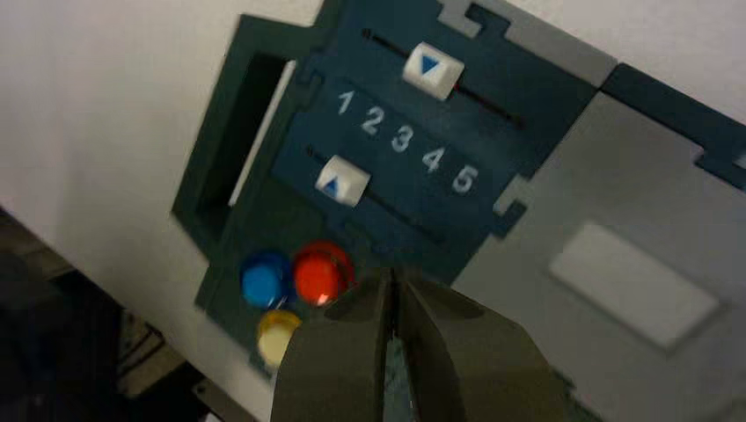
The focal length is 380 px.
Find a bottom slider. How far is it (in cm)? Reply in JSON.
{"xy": [343, 180], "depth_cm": 15.2}
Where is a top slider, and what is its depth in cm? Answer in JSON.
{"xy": [434, 70], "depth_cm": 12.9}
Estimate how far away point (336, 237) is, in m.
0.176
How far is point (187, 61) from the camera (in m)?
0.298
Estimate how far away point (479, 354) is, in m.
0.073
